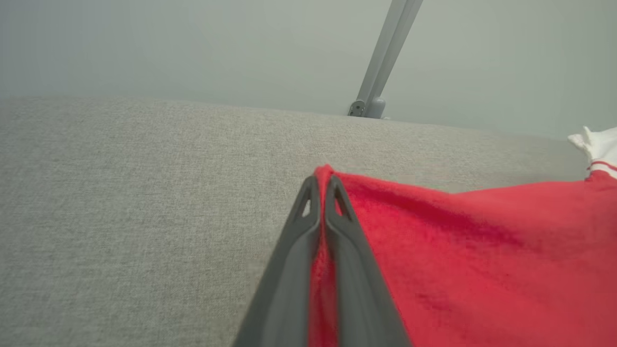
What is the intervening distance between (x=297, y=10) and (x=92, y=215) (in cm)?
47.2

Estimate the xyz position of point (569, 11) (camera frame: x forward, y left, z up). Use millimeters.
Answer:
(545, -606, 377)

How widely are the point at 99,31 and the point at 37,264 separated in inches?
19.44

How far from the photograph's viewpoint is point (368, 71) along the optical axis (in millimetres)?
588

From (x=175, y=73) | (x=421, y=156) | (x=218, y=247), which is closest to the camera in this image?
(x=218, y=247)

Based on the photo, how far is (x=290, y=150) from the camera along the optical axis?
0.244 metres

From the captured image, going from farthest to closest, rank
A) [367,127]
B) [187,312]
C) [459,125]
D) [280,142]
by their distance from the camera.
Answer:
1. [459,125]
2. [367,127]
3. [280,142]
4. [187,312]

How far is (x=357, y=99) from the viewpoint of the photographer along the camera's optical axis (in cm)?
63.7

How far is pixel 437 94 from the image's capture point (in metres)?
0.669

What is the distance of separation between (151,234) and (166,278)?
31 mm

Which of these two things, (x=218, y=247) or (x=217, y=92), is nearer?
(x=218, y=247)

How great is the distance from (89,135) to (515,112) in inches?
38.71

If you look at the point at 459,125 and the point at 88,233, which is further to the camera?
the point at 459,125

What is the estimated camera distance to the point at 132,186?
18.3cm

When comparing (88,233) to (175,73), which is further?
(175,73)

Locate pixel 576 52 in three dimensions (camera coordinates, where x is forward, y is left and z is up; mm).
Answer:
(625, -707, 319)

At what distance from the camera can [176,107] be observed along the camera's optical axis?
0.271 metres

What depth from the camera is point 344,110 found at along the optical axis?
0.651 meters

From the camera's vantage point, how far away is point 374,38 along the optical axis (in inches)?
21.05

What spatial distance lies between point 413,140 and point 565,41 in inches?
25.91

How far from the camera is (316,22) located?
0.496 meters

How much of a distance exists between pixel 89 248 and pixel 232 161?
0.109 meters

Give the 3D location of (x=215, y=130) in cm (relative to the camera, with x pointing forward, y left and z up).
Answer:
(24.9, 8.9, 4.2)
